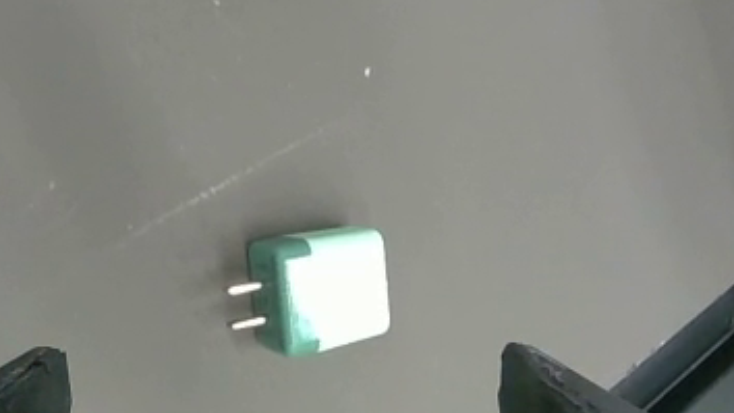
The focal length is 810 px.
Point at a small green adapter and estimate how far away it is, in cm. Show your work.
Location: (318, 293)
Edge pixels: (248, 300), (386, 283)
Apparent size = sqrt((386 - 248)^2 + (300 - 283)^2) = 139 px
Actual size: about 5.1 cm
Distance from the camera = focal length * actual size / apparent size = 810 * 5.1 / 139 = 29.7 cm
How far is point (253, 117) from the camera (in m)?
0.297
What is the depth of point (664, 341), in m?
0.409
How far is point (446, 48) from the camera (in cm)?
33.2
